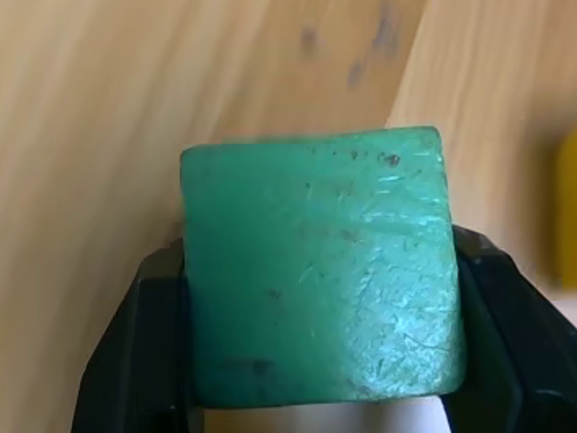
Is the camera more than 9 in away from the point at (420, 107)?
Nope.

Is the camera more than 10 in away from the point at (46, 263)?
Nope.

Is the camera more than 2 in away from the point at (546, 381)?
Yep.

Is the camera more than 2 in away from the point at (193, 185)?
Yep.

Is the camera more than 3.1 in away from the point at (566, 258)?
Yep.

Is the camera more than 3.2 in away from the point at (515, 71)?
Yep.

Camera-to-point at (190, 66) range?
6.4 in.

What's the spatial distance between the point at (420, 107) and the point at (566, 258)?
1.9 in.

